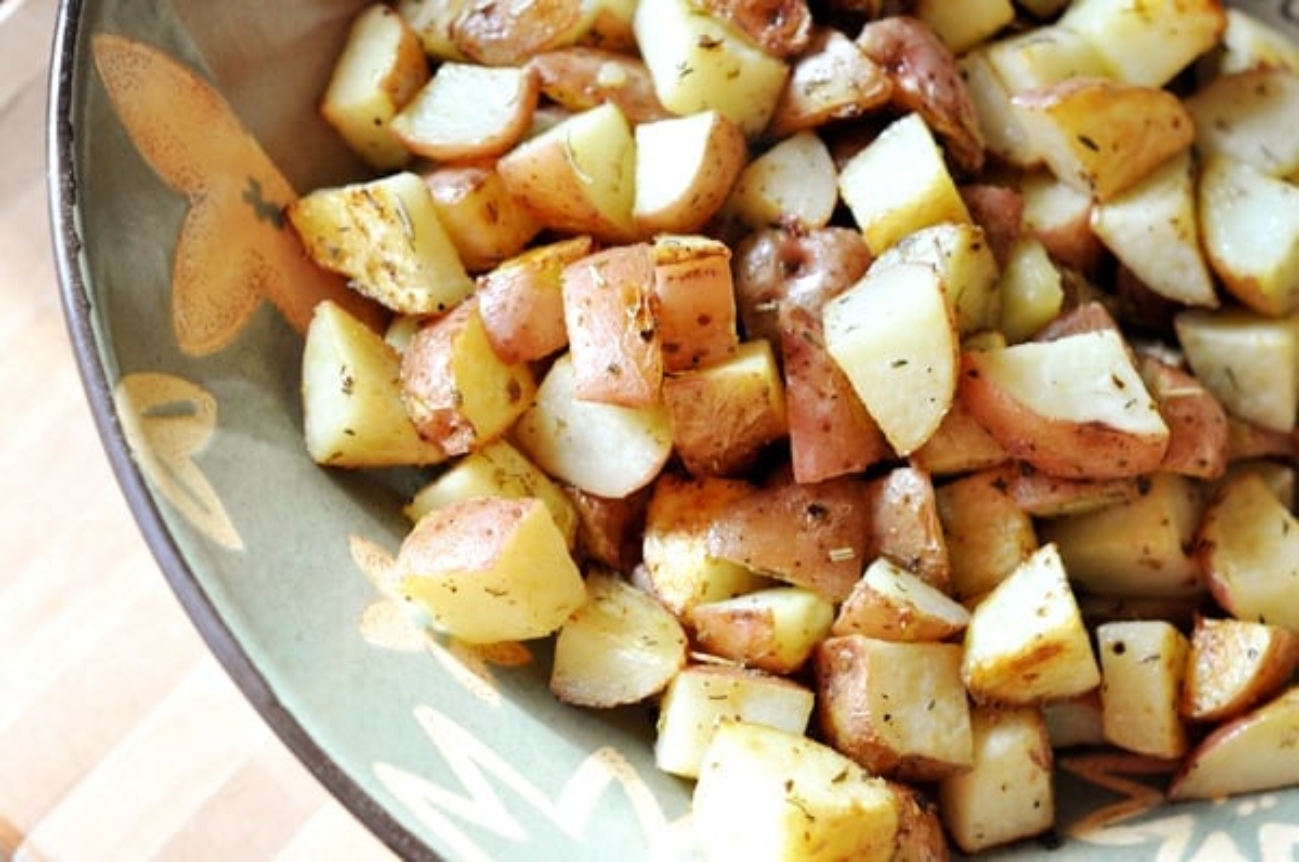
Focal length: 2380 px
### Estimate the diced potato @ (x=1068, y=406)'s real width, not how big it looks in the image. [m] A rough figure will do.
~0.02 m

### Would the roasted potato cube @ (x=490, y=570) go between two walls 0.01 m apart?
no

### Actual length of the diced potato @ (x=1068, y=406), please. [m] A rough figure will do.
~0.03 m

